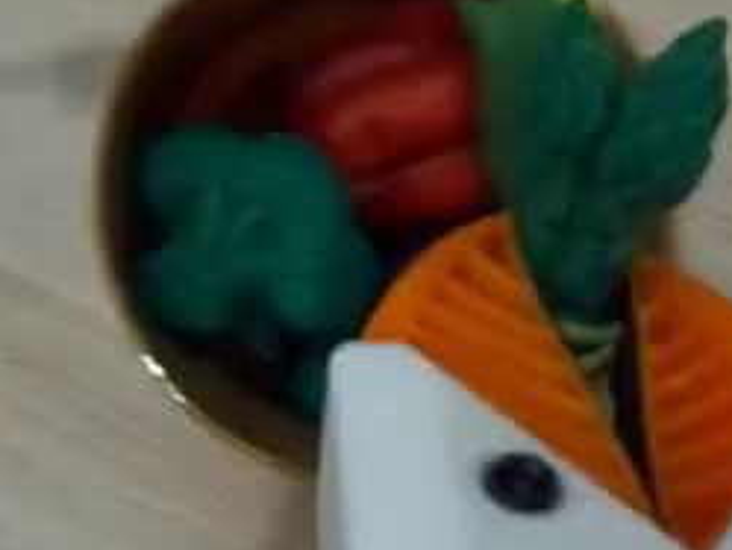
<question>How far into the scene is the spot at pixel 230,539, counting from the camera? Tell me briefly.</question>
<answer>Maybe 34.3 centimeters.</answer>
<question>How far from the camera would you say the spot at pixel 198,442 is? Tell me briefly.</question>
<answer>Approximately 33.9 centimeters.</answer>
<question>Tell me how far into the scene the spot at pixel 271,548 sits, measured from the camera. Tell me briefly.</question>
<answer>34.4 centimeters or so.</answer>
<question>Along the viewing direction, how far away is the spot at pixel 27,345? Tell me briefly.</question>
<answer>Estimated at 33.2 centimeters.</answer>
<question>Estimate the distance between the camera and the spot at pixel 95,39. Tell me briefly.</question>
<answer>Depth: 32.5 centimeters.</answer>
